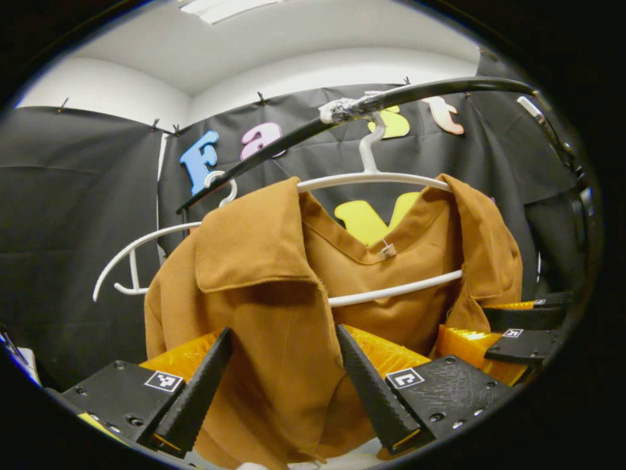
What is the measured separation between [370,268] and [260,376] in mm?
128

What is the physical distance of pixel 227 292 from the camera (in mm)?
113

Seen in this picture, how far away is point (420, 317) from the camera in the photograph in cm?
14.8

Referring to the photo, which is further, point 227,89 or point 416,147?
point 227,89

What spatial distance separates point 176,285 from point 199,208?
0.83 metres

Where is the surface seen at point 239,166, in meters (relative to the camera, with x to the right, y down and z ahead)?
(-0.092, -0.102, 0.243)

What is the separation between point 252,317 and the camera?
110 mm

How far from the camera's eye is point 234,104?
3.492 ft

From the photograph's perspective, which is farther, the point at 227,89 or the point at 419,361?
the point at 227,89

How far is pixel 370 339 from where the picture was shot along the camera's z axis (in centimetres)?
10.6

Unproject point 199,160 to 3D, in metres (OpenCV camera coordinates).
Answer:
(-0.537, -0.421, 0.841)

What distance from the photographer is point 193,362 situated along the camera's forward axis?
74mm

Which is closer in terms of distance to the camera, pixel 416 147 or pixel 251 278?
pixel 251 278

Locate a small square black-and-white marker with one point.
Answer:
[163, 381]

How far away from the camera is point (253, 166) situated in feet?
0.78

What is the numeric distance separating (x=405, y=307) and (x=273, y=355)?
107 millimetres

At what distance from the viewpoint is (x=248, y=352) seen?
10.6 centimetres

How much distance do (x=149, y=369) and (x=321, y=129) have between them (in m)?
0.23
